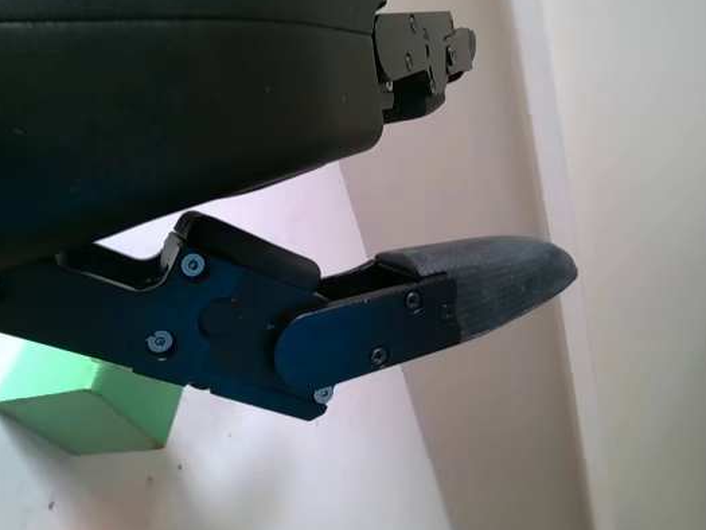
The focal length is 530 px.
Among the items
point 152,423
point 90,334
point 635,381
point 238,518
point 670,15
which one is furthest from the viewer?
point 635,381

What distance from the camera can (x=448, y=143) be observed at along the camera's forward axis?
569 millimetres

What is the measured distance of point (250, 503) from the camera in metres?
0.314

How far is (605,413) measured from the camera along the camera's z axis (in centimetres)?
69.7

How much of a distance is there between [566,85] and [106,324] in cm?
56.3

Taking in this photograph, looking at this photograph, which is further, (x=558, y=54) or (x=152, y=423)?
(x=558, y=54)

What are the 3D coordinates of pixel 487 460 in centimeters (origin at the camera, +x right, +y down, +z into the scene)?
(18.7, 27.3, 74.2)

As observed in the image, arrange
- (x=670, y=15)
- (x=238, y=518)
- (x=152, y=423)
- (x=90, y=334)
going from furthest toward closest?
1. (x=670, y=15)
2. (x=238, y=518)
3. (x=152, y=423)
4. (x=90, y=334)

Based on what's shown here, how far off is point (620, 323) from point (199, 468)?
0.546 meters

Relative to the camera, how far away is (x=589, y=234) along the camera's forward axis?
601mm

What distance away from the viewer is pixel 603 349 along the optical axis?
658 mm

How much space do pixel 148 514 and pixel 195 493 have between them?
0.036 metres

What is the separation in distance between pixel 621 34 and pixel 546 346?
353 millimetres

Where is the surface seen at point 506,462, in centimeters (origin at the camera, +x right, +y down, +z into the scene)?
(21.2, 27.3, 73.9)

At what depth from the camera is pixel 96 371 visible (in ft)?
0.545

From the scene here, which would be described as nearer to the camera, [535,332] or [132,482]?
[132,482]

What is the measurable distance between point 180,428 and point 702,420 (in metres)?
0.692

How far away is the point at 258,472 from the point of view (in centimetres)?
32.8

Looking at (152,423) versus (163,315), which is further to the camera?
(152,423)

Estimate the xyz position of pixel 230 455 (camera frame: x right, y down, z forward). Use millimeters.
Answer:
(-71, 110, 304)

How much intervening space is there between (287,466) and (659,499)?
63.9cm

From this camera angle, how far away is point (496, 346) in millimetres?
661

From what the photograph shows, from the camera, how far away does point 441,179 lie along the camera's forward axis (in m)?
0.587
